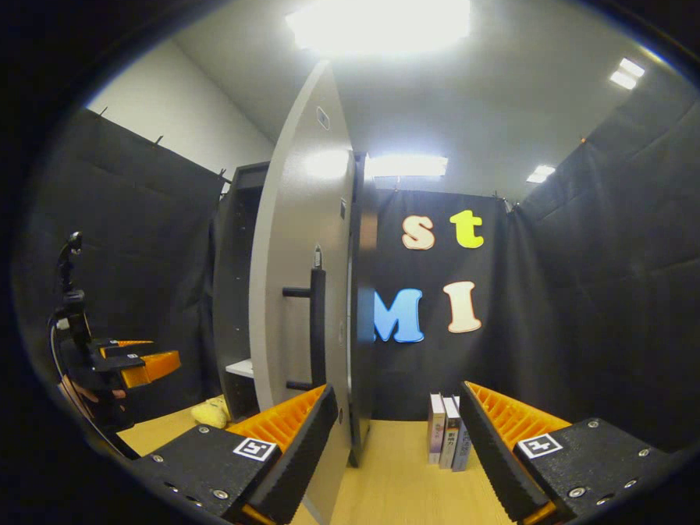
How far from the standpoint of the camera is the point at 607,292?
15.95 inches

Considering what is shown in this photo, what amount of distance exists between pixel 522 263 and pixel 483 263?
0.613 ft

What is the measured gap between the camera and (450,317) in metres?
0.97

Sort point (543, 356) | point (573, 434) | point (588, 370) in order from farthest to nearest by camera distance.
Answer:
point (543, 356) > point (588, 370) > point (573, 434)

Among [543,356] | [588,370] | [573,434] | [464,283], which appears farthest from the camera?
[464,283]

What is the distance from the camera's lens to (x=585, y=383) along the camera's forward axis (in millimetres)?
403

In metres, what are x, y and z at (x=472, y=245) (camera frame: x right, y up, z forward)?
(0.576, 0.099, 1.087)

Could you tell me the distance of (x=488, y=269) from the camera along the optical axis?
1019mm

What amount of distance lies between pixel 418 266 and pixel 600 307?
2.542ft

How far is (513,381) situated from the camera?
730 millimetres

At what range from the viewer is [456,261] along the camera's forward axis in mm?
1068

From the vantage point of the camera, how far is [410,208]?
3.961 ft

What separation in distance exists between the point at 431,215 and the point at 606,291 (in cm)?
89.6

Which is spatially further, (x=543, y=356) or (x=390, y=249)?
(x=390, y=249)

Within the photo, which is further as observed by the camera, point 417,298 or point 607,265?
point 417,298

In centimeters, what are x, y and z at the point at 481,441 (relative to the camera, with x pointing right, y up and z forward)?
(5.6, -9.6, 7.7)

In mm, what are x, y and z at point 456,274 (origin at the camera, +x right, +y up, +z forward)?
(473, -61, 1042)

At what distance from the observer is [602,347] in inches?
15.14

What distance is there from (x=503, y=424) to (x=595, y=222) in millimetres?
793

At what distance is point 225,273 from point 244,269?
7.1 cm

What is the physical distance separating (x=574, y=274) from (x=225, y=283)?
0.99m

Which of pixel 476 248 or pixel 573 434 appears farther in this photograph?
pixel 476 248

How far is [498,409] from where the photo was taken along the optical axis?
0.283ft
